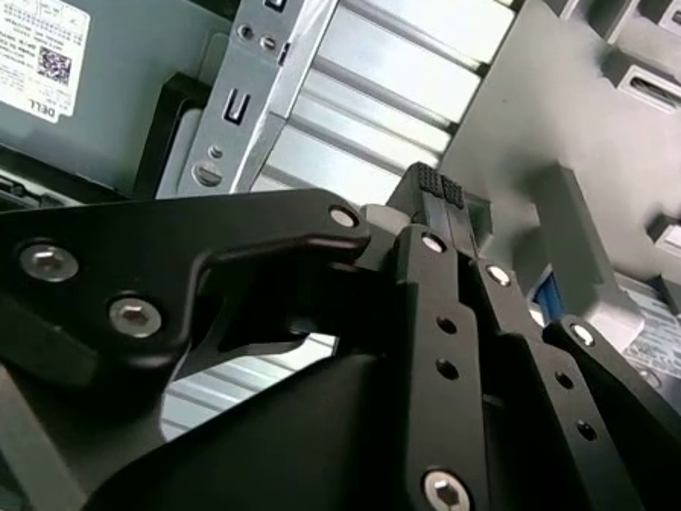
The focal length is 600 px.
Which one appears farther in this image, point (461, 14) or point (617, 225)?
point (617, 225)

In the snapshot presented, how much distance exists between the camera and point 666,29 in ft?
0.94

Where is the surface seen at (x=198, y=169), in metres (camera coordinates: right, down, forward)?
(-0.046, -0.028, 0.202)

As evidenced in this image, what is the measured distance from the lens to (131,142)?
0.703 feet

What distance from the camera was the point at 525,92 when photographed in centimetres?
33.7

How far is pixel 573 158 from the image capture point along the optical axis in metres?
0.35

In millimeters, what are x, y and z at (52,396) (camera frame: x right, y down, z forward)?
(-33, 16, 72)

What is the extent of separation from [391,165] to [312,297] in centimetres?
27.7

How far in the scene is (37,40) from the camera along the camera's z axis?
198 millimetres

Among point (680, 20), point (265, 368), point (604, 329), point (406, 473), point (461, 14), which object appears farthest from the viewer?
point (265, 368)

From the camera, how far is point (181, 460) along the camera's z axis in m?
0.06

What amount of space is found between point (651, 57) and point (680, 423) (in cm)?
28.0

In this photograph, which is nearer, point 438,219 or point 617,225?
point 438,219

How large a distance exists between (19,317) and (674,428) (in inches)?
3.81

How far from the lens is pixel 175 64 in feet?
0.64

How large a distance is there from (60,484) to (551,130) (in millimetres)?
336

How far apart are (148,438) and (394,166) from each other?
0.32 m

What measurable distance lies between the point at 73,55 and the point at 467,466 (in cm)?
18.7

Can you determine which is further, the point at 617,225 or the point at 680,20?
the point at 617,225

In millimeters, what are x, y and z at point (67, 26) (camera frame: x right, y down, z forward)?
(-85, -72, 194)

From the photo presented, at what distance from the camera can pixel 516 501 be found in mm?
75

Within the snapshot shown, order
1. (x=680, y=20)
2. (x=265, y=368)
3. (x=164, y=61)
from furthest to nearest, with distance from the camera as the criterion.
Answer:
1. (x=265, y=368)
2. (x=680, y=20)
3. (x=164, y=61)

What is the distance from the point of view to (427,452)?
0.07 meters
